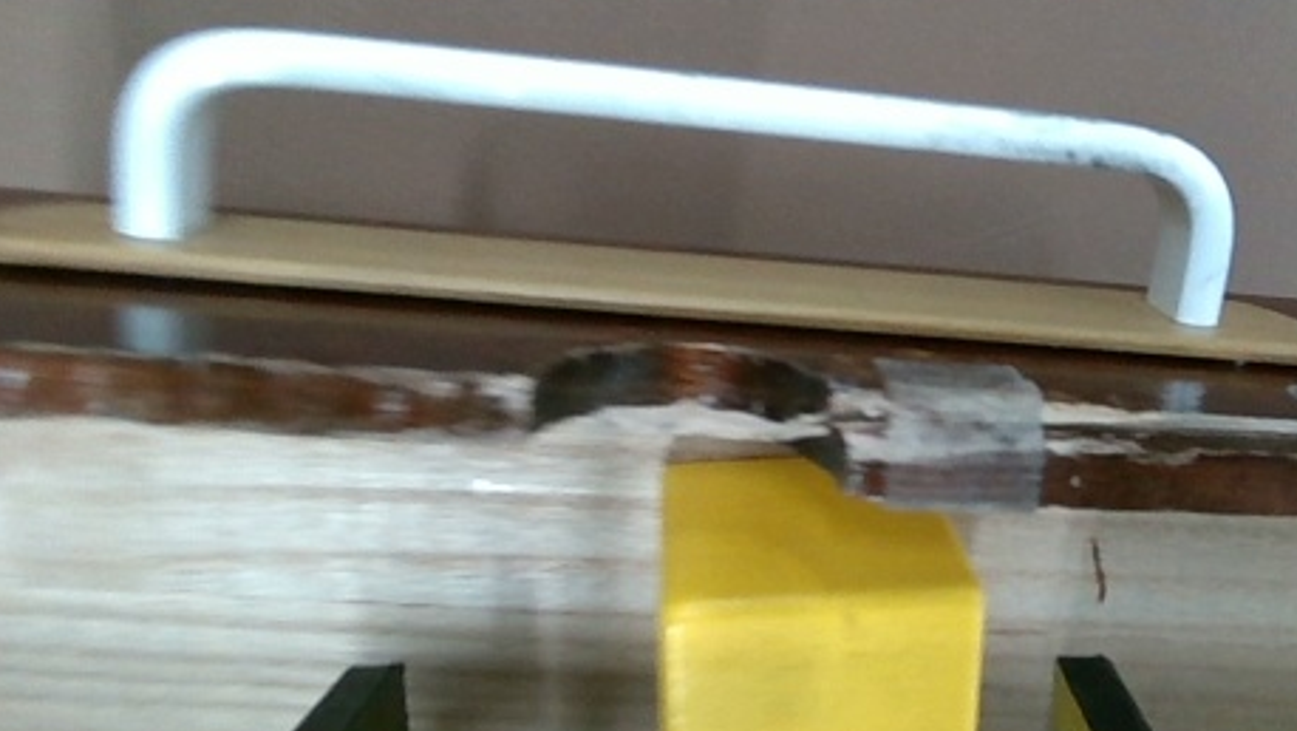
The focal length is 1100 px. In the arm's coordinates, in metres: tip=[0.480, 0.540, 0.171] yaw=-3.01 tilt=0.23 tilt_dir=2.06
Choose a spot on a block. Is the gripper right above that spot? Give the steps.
Block: pixel (816, 661)
Going straight down, the gripper lands at: (733, 678)
Offset right in the picture ~ 0.012 m
Offset up in the picture ~ 0.002 m
Picture right, in the arm's axes = (cos(yaw), sin(yaw)) = (cos(-3.01), sin(-3.01)) = (-0.991, -0.131)
Picture up, in the arm's axes = (-sin(yaw), cos(yaw)) = (0.131, -0.991)
Move = offset right * picture right + offset up * picture up = 0.012 * (-0.991, -0.131) + 0.002 * (0.131, -0.991) = (-0.012, -0.004) m
Target = tip + move = (0.480, 0.540) + (-0.012, -0.004) = (0.468, 0.536) m
Distance to move = sqrt((-0.012)**2 + (-0.004)**2) = 0.013 m
Lined up (within 0.02 m)? 0.013 < 0.02, so yes
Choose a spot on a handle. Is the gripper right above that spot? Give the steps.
Handle: pixel (661, 103)
Going straight down, the gripper lands at: (733, 678)
Offset right in the picture ~ -0.007 m
Offset up in the picture ~ 0.083 m
Picture right, in the arm's axes = (cos(yaw), sin(yaw)) = (cos(-3.01), sin(-3.01)) = (-0.991, -0.131)
Picture up, in the arm's axes = (-sin(yaw), cos(yaw)) = (0.131, -0.991)
Move = offset right * picture right + offset up * picture up = -0.007 * (-0.991, -0.131) + 0.083 * (0.131, -0.991) = (0.018, -0.081) m
Target = tip + move = (0.480, 0.540) + (0.018, -0.081) = (0.498, 0.459) m
Distance to move = sqrt(0.018**2 + (-0.081)**2) = 0.083 m
Lined up (within 0.02 m)? 0.083 >= 0.02, so no
